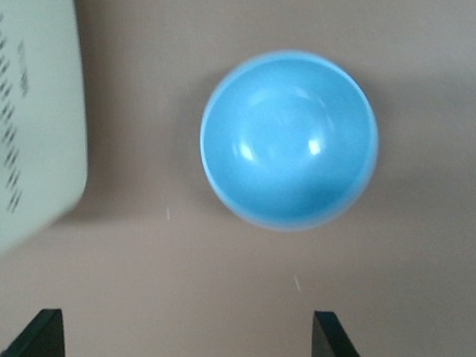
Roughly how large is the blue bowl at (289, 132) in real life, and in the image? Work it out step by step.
Actual size ≈ 14.3 cm
Edge pixels: (288, 51), (288, 229)
Apparent size = 229 − 51 = 178 px
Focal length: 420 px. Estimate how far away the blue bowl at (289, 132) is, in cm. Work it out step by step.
Depth = focal length × actual size ÷ apparent size = 420 × 14.3 ÷ 178 = 33.7 cm
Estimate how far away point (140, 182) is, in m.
0.40
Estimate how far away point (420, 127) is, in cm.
37.1
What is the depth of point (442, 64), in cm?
35.9
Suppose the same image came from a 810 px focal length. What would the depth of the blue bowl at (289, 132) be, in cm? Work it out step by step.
Depth = focal length × actual size ÷ apparent size = 810 × 14.3 ÷ 178 = 65.1 cm
